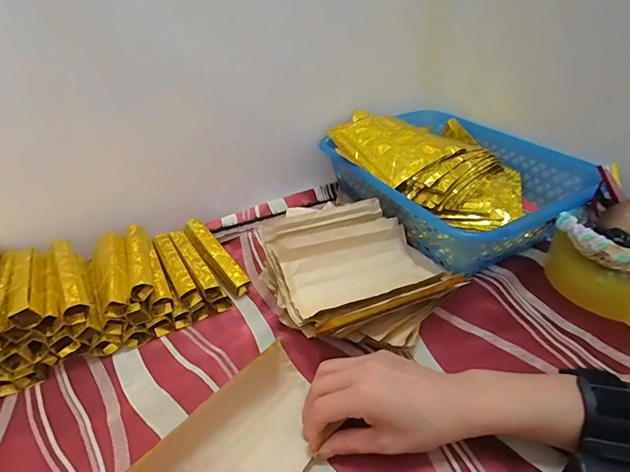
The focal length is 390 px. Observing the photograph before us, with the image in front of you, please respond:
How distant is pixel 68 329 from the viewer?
1.232ft

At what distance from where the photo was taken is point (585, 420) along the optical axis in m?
0.26

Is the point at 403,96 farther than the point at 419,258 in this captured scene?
Yes

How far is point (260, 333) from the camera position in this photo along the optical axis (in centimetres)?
40.8

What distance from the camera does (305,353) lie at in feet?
1.26

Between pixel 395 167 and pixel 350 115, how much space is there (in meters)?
0.15

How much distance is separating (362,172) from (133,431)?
37.6cm

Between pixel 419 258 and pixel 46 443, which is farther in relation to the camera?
pixel 419 258

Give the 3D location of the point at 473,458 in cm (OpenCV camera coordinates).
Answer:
(11.7, 16.5, 28.8)

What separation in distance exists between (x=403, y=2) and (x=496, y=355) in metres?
0.52

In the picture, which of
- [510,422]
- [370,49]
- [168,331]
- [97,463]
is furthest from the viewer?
[370,49]

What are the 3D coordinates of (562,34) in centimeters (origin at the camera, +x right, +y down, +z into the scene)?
(17.1, -13.9, 27.0)

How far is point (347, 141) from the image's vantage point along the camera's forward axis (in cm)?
57.5

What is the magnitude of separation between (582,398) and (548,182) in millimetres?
328

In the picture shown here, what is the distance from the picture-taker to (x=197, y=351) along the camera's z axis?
0.40 m

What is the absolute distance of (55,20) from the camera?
52.1 centimetres

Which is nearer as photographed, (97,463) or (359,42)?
(97,463)

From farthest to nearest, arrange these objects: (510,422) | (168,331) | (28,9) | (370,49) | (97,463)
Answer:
(370,49) > (28,9) > (168,331) > (97,463) > (510,422)

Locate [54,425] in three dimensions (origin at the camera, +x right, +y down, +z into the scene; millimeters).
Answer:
(-235, 171, 344)

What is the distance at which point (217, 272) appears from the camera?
0.47m

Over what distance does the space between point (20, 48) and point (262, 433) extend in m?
0.58

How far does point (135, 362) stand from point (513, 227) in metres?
0.40

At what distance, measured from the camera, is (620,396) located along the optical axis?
0.26 metres
